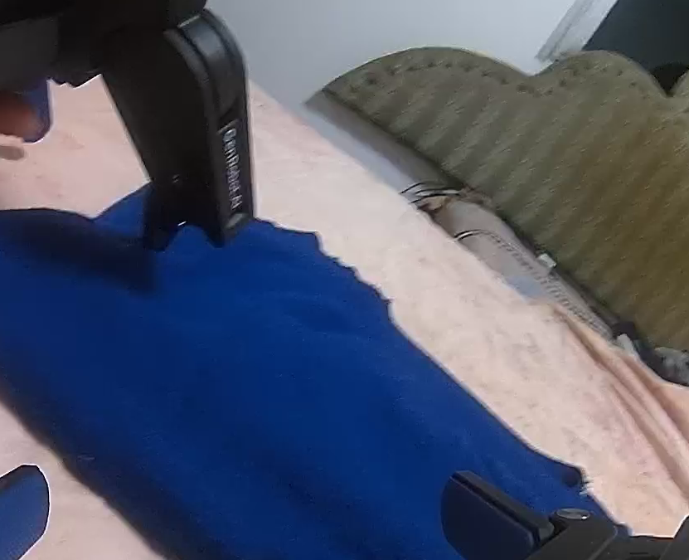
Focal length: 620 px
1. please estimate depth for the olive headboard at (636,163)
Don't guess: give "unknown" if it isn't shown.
147.0 centimeters.
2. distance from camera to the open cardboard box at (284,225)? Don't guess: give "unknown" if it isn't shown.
unknown
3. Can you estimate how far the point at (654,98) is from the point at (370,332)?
139.6 centimeters.
